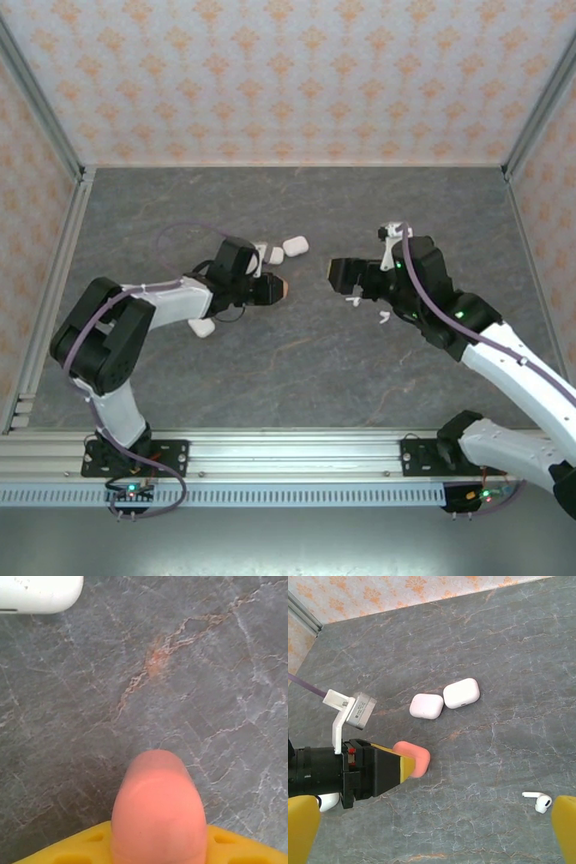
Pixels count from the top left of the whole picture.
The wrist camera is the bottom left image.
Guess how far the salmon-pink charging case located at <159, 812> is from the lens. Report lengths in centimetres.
6.1 cm
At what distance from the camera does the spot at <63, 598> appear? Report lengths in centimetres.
11.2 cm
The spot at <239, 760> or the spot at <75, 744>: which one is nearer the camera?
The spot at <75, 744>
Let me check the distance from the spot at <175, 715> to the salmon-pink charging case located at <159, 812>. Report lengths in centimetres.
8.5 cm
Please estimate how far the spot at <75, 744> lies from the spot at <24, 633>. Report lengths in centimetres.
4.6 cm
